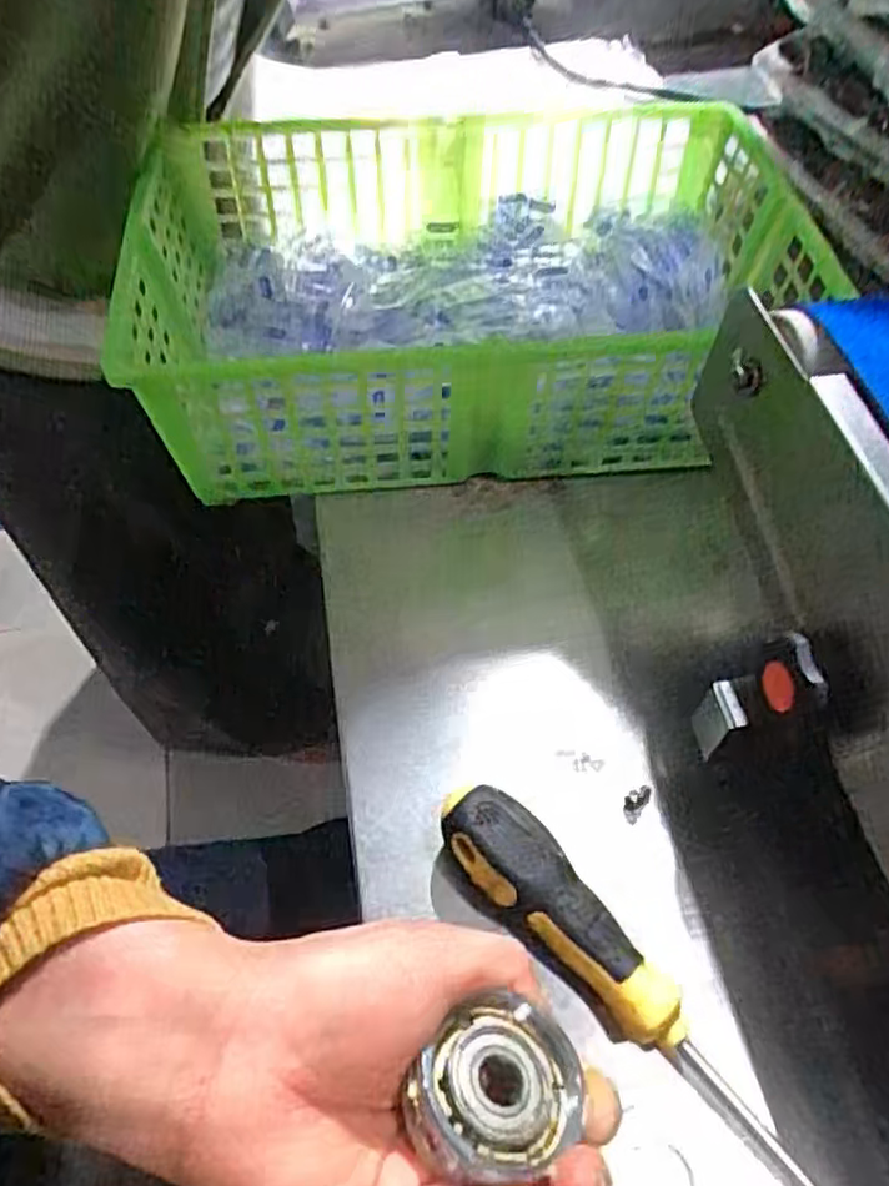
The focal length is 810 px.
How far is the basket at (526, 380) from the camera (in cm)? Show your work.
Endpoints: (104, 343), (853, 286)
Real size ~ 42.8 cm
Apparent size = sqrt((853 - 104)**2 + (343 - 286)**2) = 751 px
Depth = focal length * real size / apparent size = 810 * 42.8 / 751 = 46.2 cm
